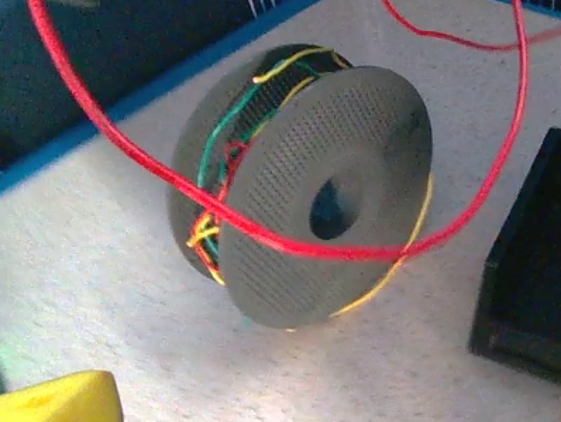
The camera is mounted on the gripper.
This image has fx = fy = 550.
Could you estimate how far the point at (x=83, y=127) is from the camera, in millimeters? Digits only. 780
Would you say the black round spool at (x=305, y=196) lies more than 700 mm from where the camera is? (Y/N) N
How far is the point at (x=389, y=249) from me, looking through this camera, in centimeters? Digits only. 44.6
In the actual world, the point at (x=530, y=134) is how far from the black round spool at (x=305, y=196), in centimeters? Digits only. 28.5
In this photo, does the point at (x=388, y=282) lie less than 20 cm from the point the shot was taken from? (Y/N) N
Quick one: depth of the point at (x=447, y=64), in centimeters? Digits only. 63.4
